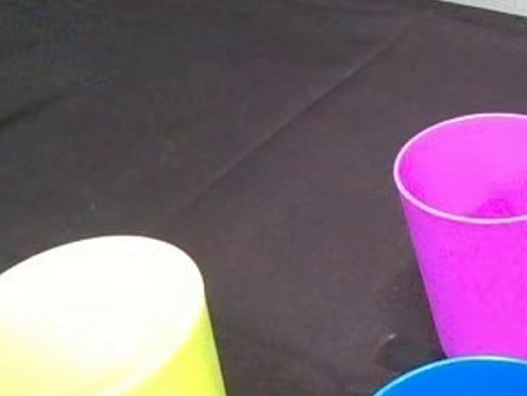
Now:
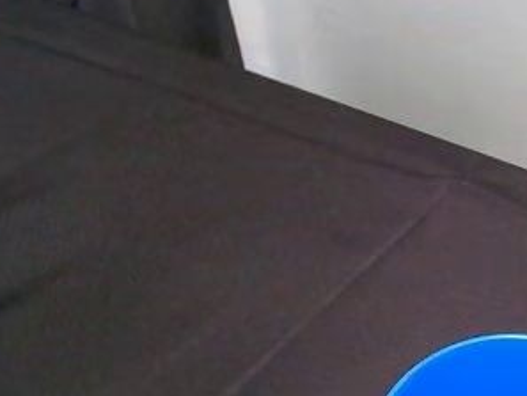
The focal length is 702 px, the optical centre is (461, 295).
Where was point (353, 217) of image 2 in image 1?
[330, 45]
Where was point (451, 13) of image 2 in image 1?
out of view
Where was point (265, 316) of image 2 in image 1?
[262, 110]
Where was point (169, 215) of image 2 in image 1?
[159, 54]
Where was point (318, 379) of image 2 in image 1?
[317, 144]
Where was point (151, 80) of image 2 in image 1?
out of view
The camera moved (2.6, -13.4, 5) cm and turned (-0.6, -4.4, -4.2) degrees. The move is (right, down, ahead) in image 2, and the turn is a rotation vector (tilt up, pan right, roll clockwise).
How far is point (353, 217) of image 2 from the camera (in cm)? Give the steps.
Match in image 1: (330, 45)
Lens distortion: small
Without the rotation = (330, 45) rotated by (0.6, 4.4, 4.2) degrees = (403, 32)
Parallax in y = 32 − 217 = -185 px
Pixels from centre = 32 − 295 = -263 px
Depth = (focal length × move down − pixels from centre × move ahead) / parallax = (702 × (-13.4) − (-263) × 5) / (-185) = (-9406.8 − (-1315)) / (-185) = -8091.8 / (-185) = 43.7 cm
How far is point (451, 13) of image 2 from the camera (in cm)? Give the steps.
Match in image 1: out of view, so can't triangulate
Estimated depth ≈ 76.2 cm
